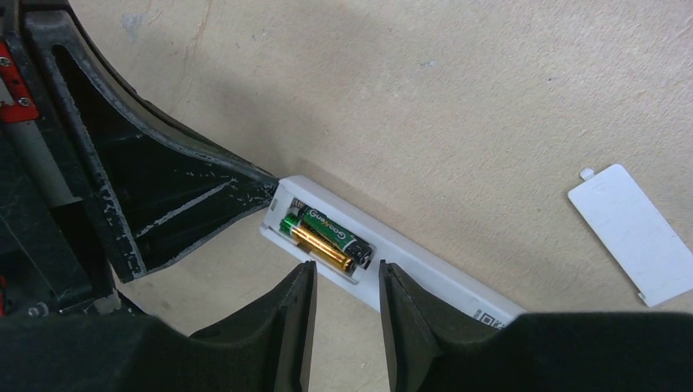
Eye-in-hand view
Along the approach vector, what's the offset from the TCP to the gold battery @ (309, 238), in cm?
2.8 cm more.
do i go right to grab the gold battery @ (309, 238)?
No.
